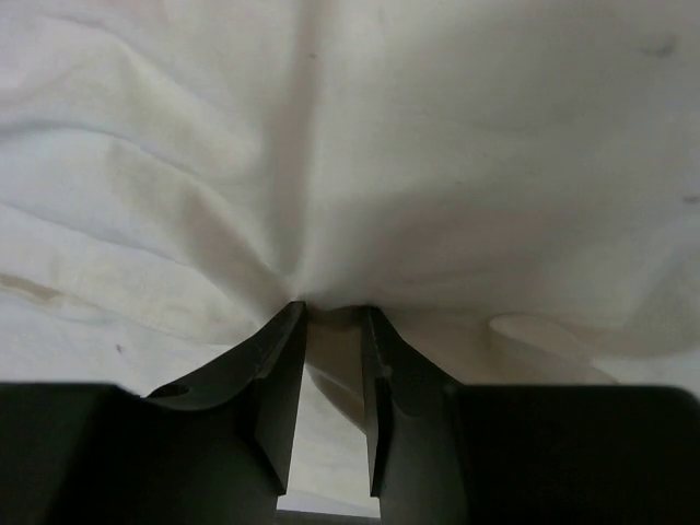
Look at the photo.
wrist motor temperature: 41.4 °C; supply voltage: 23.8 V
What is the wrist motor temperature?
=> 41.4 °C
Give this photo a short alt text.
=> A black two-fingered gripper over rumpled, off-white fabric.
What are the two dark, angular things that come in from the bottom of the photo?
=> They are the fingers of a gripper.
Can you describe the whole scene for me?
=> Pale, wrinkled fabric fills most of the view, with soft folds and a few small dark marks on it. Two black gripper fingers reach in from the lower edge, with a fold of the fabric between their tips. The lighting is dim and the picture is a little blurry.
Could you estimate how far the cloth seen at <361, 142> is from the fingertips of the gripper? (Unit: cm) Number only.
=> 6.1
